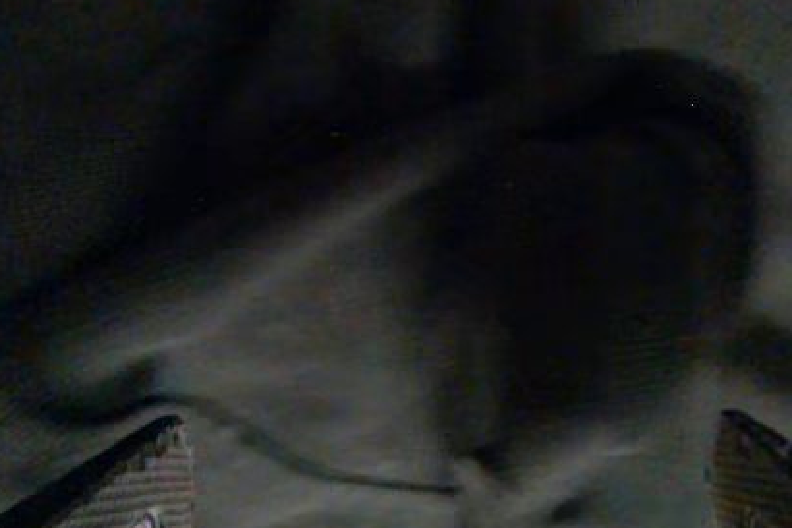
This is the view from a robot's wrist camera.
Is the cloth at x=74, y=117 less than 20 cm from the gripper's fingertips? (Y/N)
Y

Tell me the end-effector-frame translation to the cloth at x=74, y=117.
6.3 cm left, 4.3 cm up, 3.0 cm forward

